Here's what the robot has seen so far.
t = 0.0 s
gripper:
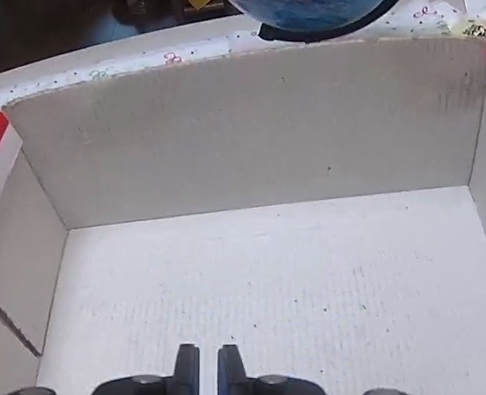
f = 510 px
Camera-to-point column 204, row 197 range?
0.323 m
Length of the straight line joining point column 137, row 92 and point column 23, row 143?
0.081 m
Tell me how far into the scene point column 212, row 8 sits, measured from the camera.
1.958 m
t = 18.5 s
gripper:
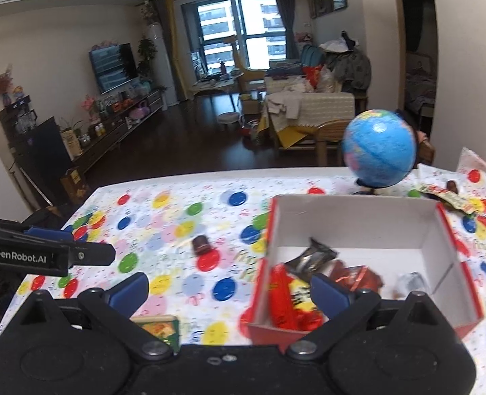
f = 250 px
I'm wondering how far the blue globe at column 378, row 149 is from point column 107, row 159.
3.244 m
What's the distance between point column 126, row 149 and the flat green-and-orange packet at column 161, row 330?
3.273 m
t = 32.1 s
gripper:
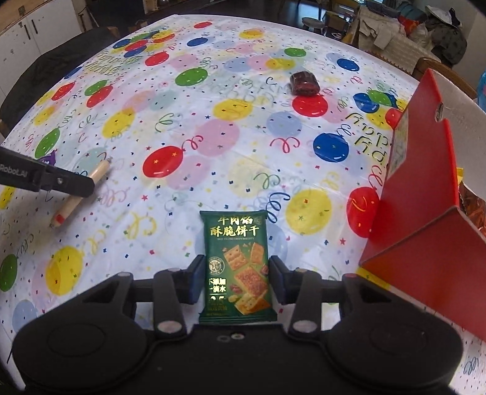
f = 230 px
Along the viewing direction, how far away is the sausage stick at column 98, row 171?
0.186 m
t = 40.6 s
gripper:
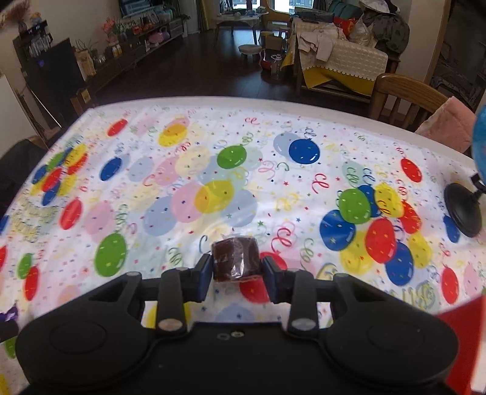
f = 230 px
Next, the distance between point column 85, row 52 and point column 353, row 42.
2.468 m
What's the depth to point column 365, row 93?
1.445 m
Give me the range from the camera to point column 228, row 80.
1.963 m
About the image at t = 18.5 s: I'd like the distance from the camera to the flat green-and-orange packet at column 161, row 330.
0.319 m
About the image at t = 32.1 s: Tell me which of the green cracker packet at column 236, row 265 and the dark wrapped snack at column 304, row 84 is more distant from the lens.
the dark wrapped snack
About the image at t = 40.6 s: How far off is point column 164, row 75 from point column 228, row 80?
0.831 m
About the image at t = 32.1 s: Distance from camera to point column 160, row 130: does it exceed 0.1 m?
yes
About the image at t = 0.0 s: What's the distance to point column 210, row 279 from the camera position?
0.297 m
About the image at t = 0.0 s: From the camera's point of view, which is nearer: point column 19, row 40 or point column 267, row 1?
point column 267, row 1
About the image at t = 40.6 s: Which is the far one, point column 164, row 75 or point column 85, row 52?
point column 164, row 75
